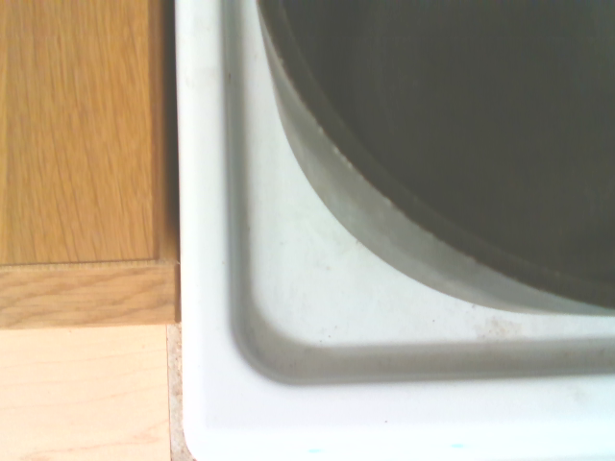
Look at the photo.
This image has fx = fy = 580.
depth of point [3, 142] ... 19 cm
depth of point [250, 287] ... 19 cm
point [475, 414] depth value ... 18 cm
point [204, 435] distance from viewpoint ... 18 cm
